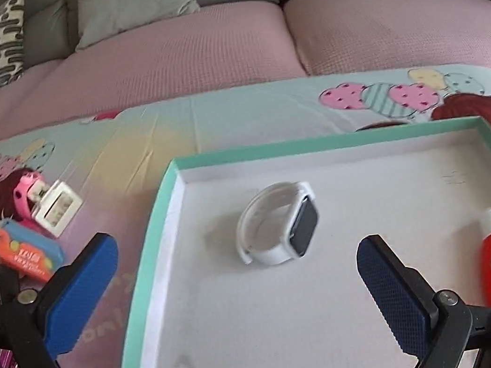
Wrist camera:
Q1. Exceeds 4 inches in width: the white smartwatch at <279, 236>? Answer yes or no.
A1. No.

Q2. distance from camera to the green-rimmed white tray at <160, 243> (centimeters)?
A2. Somewhere near 20.0 centimeters.

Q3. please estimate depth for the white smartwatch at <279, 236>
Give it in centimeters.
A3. Roughly 16.9 centimeters.

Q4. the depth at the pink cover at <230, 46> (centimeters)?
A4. Looks like 49.7 centimeters.

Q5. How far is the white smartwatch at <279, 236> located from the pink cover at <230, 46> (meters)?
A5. approx 0.409 meters

